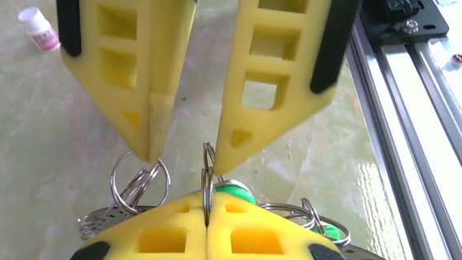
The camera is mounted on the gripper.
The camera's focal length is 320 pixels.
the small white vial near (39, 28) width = 2.7 cm
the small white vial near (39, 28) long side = 5.6 cm
